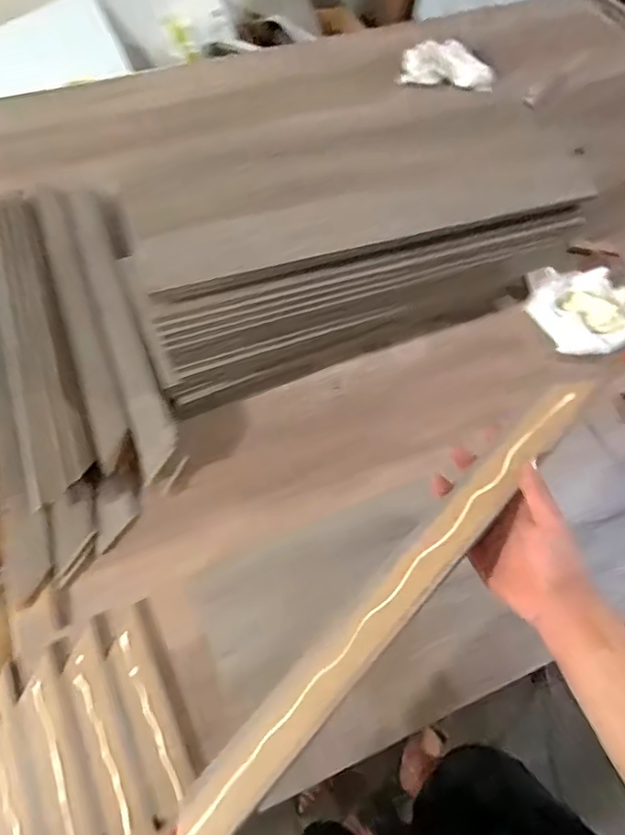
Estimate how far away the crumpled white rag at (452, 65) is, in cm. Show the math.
Edges: (400, 65), (494, 73)
Real span ≈ 18.9 cm
Apparent span = √((494 − 400)² + (73 − 65)²) = 94 px
Focal length ≈ 520 px
Depth = focal length × real span ÷ apparent span = 520 × 18.9 ÷ 94 = 104.6 cm
